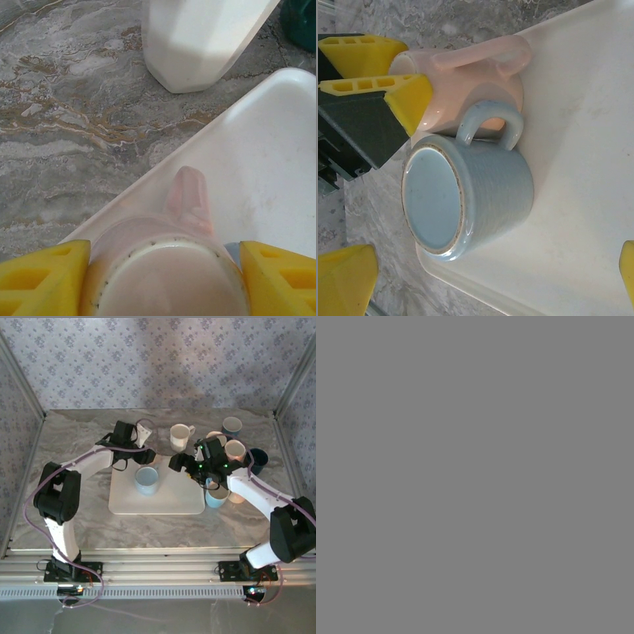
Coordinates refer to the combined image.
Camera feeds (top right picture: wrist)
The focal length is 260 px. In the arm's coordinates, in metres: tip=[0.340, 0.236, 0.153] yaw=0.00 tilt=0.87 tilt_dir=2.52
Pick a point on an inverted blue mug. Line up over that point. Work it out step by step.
Inverted blue mug: pixel (471, 191)
Going straight down, the gripper lands at: (623, 206)
Gap right in the image ≈ -0.074 m
Gap up in the image ≈ 0.015 m
Image right, in the arm's axes = (cos(yaw), sin(yaw)) = (cos(0.00), sin(0.00)) = (1.000, 0.000)
Image up, in the arm's axes = (-sin(yaw), cos(yaw)) = (0.000, 1.000)
Move = gap right * image right + gap up * image up = -0.074 * (1.000, 0.000) + 0.015 * (0.000, 1.000) = (-0.074, 0.015) m
Goal = tip + move = (0.340, 0.236) + (-0.074, 0.015) = (0.266, 0.251) m
Distance to move = sqrt((-0.074)^2 + 0.015^2) = 0.076 m
Lined up already (within 0.02 m)? 0.076 >= 0.02, so no
